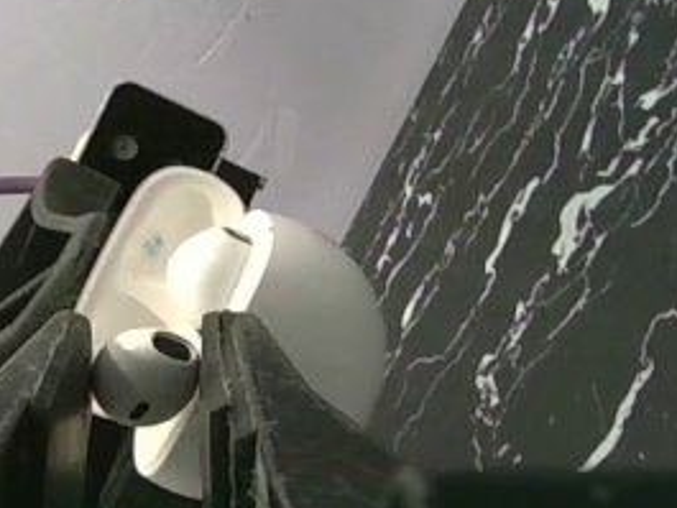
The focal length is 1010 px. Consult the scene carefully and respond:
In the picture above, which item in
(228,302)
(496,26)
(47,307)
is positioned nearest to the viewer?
(228,302)

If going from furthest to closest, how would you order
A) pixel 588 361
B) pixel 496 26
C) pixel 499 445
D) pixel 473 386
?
pixel 496 26 → pixel 473 386 → pixel 499 445 → pixel 588 361

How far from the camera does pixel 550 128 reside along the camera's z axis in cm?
51.7

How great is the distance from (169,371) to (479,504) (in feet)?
0.39

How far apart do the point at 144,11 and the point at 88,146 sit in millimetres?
383

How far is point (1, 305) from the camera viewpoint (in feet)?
0.72

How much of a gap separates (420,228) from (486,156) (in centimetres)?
6.2

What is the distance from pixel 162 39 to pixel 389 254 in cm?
21.5

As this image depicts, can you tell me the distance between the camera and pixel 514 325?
0.47 meters

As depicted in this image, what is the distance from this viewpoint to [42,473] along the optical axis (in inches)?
3.82

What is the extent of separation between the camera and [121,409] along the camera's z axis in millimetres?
149

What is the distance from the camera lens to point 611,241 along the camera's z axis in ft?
1.41

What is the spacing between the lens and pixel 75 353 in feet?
0.41

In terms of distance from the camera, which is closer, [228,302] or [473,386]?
[228,302]

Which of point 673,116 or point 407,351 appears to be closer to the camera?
point 673,116

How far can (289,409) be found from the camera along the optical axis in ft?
0.33

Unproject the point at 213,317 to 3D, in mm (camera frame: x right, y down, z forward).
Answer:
(-18, 9, 139)

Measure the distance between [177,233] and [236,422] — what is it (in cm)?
7.7

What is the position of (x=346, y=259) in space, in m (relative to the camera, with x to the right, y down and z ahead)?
(0.001, 0.001, 0.165)

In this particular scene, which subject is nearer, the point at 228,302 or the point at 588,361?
the point at 228,302

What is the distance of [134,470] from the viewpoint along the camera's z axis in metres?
0.21

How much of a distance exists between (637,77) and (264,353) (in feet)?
1.26

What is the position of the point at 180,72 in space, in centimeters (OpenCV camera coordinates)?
(-11.0, -12.5, 68.2)
